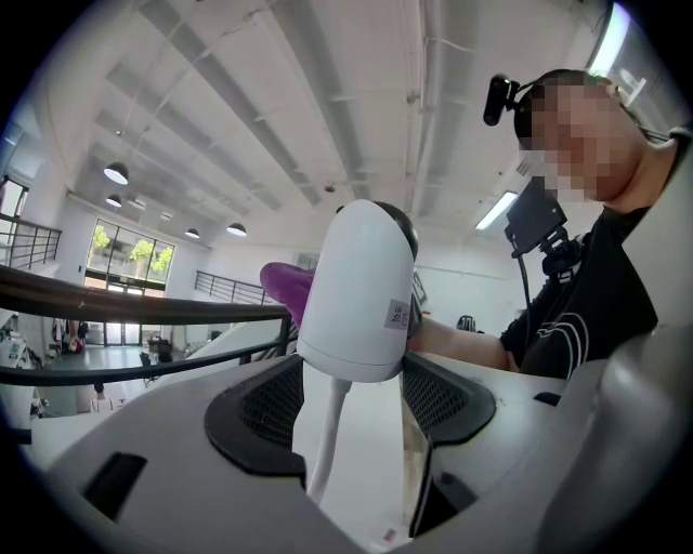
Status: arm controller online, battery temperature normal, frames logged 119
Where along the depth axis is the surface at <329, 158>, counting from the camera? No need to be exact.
3.0 m
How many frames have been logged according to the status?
The status says 119 frames have been logged.
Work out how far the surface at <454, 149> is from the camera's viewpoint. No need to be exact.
2.0 m
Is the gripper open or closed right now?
The black-padded jaws look open, with a clear gap between them.
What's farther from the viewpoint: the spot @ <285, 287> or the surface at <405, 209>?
the surface at <405, 209>
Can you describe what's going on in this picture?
A fisheye view shows a bright indoor space with a high white ceiling, hanging lamps and a large window at the far end. In the middle is a rounded object with a cable, and on the right is a person in dark clothing with a device strapped to their head and a blurred face.
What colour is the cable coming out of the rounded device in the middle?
The cable is white.
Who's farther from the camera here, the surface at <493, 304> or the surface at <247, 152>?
the surface at <493, 304>
